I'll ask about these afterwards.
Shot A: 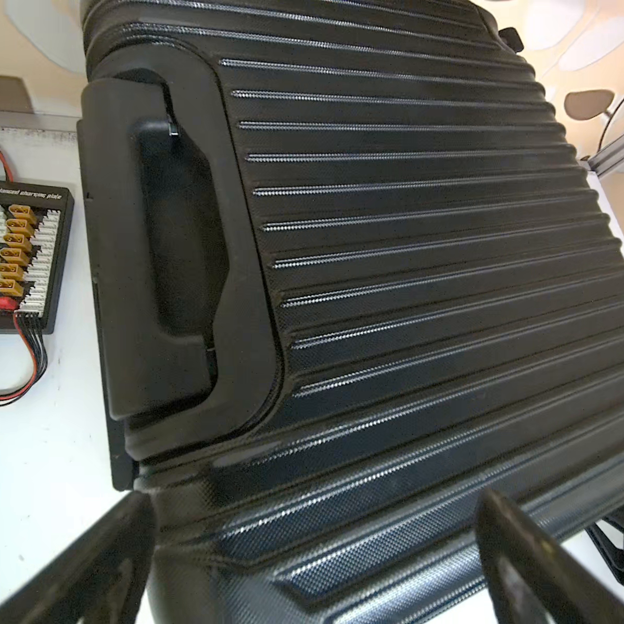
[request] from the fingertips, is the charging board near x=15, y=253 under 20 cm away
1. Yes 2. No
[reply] 2.
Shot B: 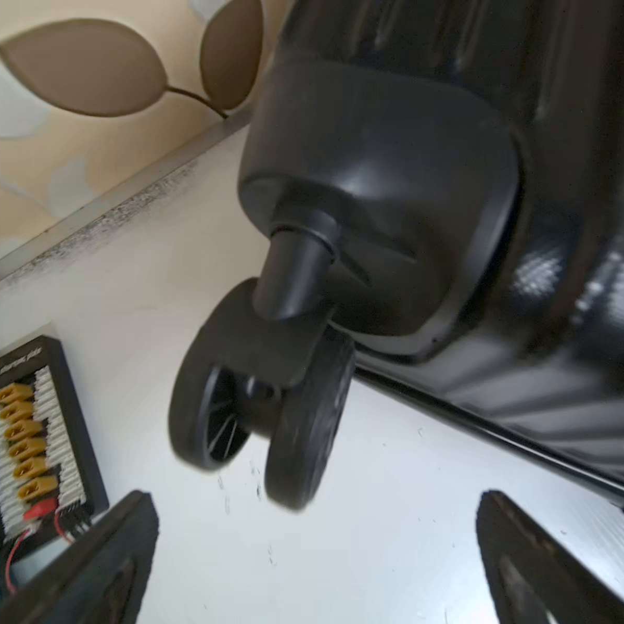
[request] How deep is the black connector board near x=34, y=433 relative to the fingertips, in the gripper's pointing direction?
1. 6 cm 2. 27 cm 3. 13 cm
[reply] 3.
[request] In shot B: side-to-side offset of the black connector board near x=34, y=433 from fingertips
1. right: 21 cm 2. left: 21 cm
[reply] 2.
